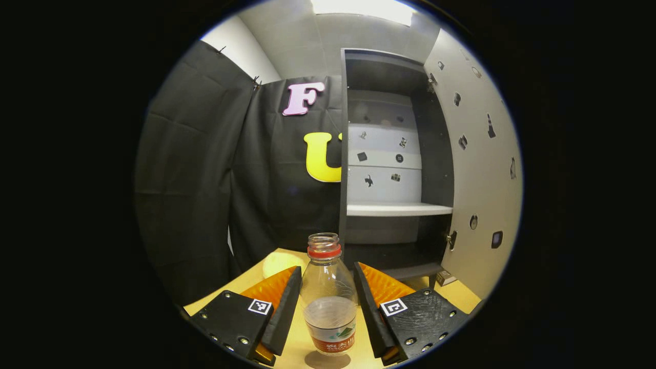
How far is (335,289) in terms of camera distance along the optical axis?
0.099 meters

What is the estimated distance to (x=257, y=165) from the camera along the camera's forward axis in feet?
3.291

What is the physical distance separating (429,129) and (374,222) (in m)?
0.513

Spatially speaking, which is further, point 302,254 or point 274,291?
point 302,254

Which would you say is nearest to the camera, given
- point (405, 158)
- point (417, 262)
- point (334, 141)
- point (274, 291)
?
point (274, 291)

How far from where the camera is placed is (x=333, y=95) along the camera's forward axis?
1.041m

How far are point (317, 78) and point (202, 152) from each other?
113.0 cm

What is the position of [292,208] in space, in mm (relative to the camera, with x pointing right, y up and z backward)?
(-200, -150, -937)

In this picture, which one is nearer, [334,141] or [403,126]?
[403,126]

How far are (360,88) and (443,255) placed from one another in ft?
3.005

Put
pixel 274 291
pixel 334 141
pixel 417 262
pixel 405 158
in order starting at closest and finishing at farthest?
1. pixel 274 291
2. pixel 417 262
3. pixel 405 158
4. pixel 334 141

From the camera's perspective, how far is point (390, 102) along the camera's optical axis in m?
0.695

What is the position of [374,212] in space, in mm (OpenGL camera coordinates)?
(122, -78, -397)

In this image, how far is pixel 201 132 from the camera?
0.805 metres

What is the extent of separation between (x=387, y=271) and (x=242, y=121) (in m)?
1.480

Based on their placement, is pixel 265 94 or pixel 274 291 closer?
pixel 274 291

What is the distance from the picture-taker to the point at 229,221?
0.991 m

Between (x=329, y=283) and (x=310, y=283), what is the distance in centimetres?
1.5

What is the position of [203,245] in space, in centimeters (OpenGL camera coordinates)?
(-78.8, -43.5, -75.0)

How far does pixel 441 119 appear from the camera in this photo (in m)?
0.439

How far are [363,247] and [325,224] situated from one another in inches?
13.76

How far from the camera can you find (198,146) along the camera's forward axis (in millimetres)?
791

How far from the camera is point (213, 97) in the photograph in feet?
2.785
